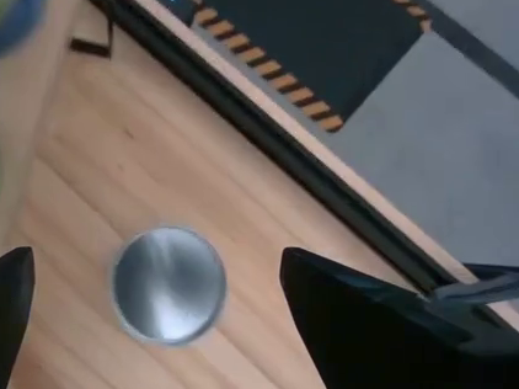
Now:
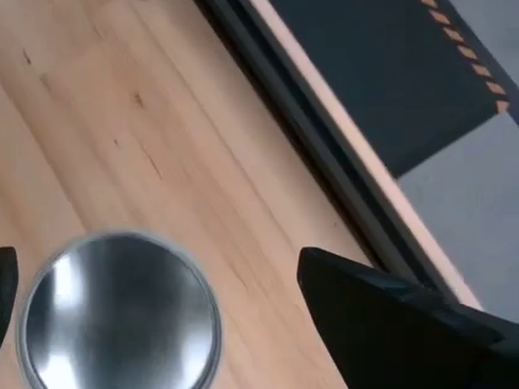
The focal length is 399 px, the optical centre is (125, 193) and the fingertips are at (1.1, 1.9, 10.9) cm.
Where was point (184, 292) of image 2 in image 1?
[200, 262]
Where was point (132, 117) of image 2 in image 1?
[130, 148]
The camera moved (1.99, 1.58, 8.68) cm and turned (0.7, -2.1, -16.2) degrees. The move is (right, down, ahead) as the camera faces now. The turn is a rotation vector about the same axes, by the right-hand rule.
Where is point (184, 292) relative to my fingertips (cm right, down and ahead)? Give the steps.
Match in image 1: (200, 262)
Lens distortion: small
Corrected for the turn = (200, 262) rotated by (-0.7, 2.1, 16.2) degrees = (192, 288)
Parallax in x = 192 - 184 = 8 px, too small to triangulate
Depth by eye: about 13.7 cm
Right of the camera = (x - centre x) * depth / focal length = (184 - 125) * 13.7 / 399 = 2.0 cm
Down from the camera = (y - centre y) * depth / focal length = (292 - 193) * 13.7 / 399 = 3.4 cm
Offset = (right, down, depth) - fingertips = (2.0, 3.4, 13.7) - (1.1, 1.9, 10.9) = (0.9, 1.5, 2.8) cm
Between the fingers? no
